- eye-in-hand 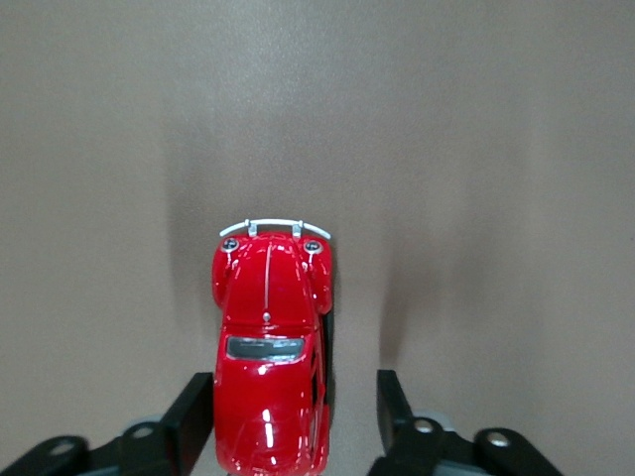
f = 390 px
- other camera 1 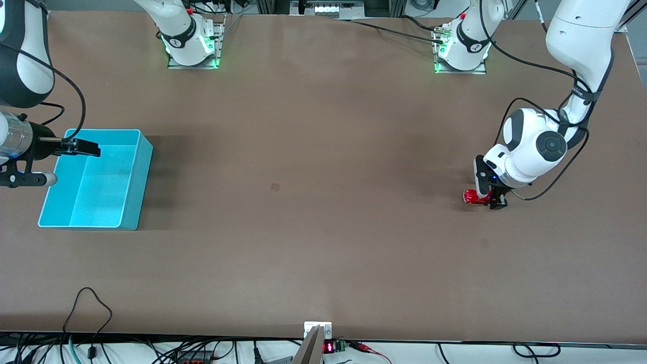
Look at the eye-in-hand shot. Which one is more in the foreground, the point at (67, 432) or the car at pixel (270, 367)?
the car at pixel (270, 367)
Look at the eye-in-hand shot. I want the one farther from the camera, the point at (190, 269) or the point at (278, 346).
the point at (190, 269)
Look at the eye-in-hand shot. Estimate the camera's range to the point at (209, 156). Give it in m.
0.157 m
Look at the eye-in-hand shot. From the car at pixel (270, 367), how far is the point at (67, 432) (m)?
0.117 m
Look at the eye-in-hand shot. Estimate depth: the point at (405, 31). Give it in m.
0.149 m
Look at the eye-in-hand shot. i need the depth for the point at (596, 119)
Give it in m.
0.151 m
